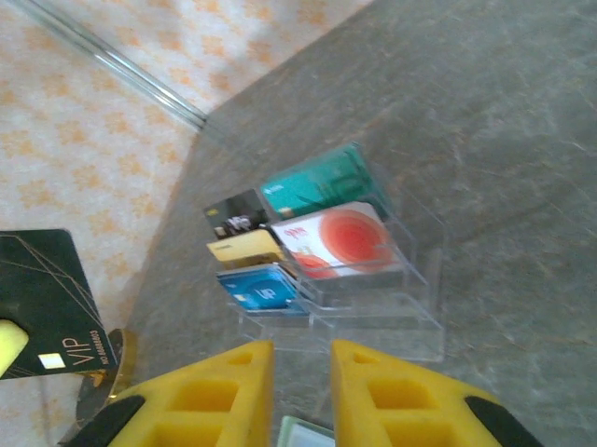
The lateral shift required before the jaws line up with the black VIP credit card at (47, 298) is 0.104 m left.
The lateral shift required before the jaws line up with the tray at (373, 308) is 0.059 m right.
For the fingertips to be even with the black VIP credit card at (47, 298), the arm must advance 0.049 m.
